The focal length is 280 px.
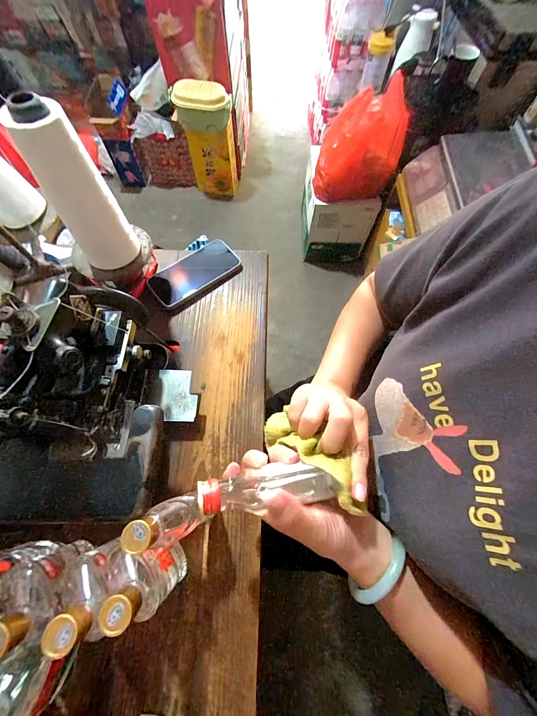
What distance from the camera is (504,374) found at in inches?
8.33

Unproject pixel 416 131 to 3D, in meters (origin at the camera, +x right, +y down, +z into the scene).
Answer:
(0.524, -0.805, 0.987)

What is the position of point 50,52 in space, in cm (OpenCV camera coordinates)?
(-110.6, -154.9, 141.1)

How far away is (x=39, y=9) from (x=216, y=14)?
97.4 centimetres

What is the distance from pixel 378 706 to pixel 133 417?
1.280 m

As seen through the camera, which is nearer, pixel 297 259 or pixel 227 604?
pixel 227 604

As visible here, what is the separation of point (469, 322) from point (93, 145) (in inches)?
78.68

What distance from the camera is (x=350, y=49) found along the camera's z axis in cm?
125.1

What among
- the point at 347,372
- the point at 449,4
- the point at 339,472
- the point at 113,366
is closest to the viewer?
the point at 339,472

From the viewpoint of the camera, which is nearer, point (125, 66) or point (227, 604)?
point (227, 604)

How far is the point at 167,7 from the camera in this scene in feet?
3.537

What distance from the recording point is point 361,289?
444 millimetres

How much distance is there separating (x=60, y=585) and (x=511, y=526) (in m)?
0.400

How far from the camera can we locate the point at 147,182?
1.605 metres

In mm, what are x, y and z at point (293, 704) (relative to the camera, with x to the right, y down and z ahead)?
(75, 1035, 829)

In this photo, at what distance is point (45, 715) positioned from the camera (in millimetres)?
277

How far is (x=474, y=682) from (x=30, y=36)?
8.333 feet

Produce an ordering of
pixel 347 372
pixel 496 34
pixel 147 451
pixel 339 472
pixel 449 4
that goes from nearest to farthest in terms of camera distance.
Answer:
1. pixel 339 472
2. pixel 147 451
3. pixel 347 372
4. pixel 496 34
5. pixel 449 4

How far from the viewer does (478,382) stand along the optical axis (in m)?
0.224

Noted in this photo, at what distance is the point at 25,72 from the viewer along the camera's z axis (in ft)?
3.922

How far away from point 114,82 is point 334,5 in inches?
41.34

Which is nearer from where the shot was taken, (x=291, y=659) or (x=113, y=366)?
(x=113, y=366)

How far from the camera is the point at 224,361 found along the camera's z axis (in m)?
0.418
